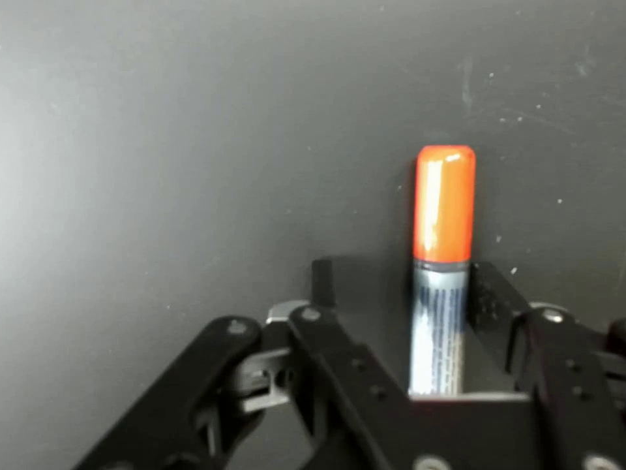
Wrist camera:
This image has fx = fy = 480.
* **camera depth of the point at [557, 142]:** 0.160 m
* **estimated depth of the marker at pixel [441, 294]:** 0.154 m
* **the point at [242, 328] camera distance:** 0.117 m
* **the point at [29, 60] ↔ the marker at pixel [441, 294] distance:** 0.153 m
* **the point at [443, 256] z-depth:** 0.151 m
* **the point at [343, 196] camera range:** 0.165 m
